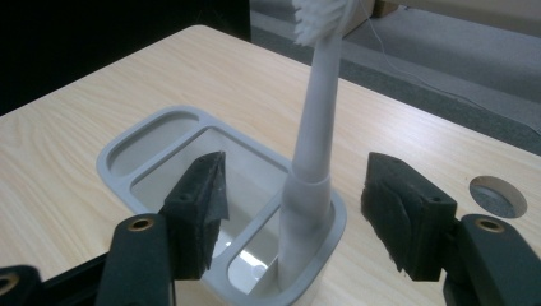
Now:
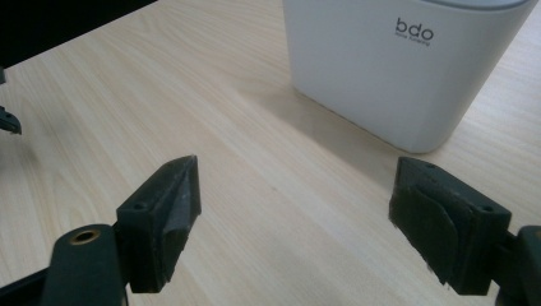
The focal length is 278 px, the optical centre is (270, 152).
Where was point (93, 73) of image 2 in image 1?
out of view
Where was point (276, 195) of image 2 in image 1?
out of view
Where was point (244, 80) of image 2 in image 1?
[113, 226]
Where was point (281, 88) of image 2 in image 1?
hidden
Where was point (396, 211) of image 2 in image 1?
on the gripper
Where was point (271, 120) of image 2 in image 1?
hidden
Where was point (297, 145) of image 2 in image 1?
out of view
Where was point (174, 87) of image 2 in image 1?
[30, 237]
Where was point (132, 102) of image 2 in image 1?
out of view
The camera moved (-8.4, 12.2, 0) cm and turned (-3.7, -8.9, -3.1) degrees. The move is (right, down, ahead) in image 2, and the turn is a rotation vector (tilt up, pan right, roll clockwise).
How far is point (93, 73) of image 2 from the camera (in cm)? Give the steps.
In image 1: out of view, so can't triangulate
Depth by eye ≈ 33.7 cm
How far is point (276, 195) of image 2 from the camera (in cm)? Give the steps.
In image 1: out of view, so can't triangulate
Depth by eye ≈ 20.4 cm
